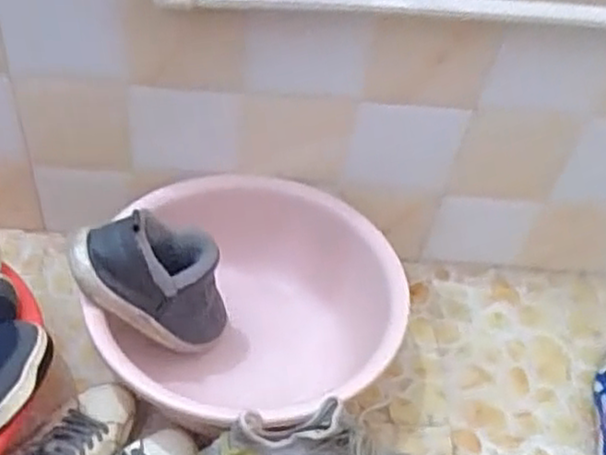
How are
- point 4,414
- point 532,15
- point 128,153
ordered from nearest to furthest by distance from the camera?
point 4,414, point 532,15, point 128,153

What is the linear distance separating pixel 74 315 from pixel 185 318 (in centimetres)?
21.7

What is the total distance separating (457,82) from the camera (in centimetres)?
89.9

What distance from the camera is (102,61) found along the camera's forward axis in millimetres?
871

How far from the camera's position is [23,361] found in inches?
27.38

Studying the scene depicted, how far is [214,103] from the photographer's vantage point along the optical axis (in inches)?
34.68

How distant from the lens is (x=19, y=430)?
2.702ft

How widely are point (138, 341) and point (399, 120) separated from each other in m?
0.433

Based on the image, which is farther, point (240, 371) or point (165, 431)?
point (240, 371)

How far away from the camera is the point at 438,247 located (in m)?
1.112

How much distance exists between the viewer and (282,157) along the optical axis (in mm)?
963

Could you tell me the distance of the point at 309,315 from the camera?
0.988m

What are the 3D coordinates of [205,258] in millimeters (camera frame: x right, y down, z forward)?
(-117, 38, 839)

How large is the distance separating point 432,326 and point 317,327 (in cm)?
17.8

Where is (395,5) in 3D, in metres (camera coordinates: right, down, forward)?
(0.092, -0.227, 0.783)

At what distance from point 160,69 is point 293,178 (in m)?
0.232

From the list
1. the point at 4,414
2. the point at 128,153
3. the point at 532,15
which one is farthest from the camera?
the point at 128,153

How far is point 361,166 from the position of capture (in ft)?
3.243

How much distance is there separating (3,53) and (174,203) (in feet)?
0.908

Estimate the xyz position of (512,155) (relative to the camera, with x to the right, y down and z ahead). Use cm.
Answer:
(27.3, -9.1, 99.1)

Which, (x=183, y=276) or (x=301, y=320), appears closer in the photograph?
(x=183, y=276)

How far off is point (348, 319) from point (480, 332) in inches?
8.19

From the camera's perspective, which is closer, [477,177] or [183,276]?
[183,276]
